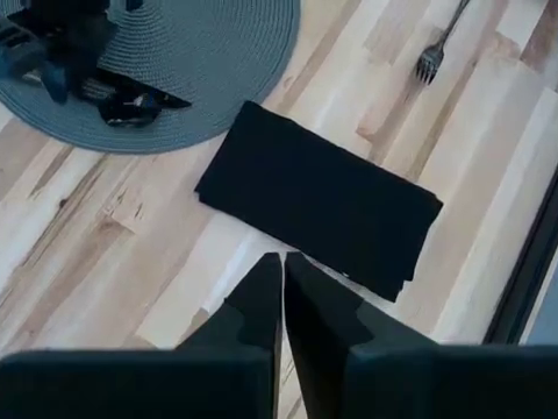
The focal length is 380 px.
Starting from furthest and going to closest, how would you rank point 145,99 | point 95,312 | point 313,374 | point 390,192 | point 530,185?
point 530,185 > point 390,192 > point 145,99 > point 95,312 > point 313,374

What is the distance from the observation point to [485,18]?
0.497 metres

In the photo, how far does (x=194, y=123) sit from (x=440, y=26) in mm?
325

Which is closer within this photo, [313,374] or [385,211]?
[313,374]

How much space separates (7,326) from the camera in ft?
1.050

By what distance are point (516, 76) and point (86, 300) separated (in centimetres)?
55.3

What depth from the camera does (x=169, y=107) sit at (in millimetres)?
387

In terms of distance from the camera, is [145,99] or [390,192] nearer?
[145,99]

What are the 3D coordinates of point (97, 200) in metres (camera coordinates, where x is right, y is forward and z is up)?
(-0.180, 0.358, 0.009)

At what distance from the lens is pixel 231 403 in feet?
0.114

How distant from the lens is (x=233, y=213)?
0.380 m

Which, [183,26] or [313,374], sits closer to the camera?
[313,374]

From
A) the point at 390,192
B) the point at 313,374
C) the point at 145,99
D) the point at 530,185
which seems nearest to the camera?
the point at 313,374

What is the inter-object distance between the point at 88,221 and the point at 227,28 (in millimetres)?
257

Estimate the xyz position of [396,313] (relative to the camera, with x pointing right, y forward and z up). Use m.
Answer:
(0.121, 0.407, -0.108)

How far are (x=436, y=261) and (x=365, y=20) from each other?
289 millimetres

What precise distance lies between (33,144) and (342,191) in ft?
1.044

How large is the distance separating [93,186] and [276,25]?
269 mm

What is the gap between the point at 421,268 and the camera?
0.422 meters

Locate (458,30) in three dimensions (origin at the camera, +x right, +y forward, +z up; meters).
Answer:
(0.217, 0.485, 0.218)

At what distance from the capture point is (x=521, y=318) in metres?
0.423

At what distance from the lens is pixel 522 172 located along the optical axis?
0.470 metres

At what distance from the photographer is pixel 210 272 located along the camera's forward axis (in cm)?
37.0
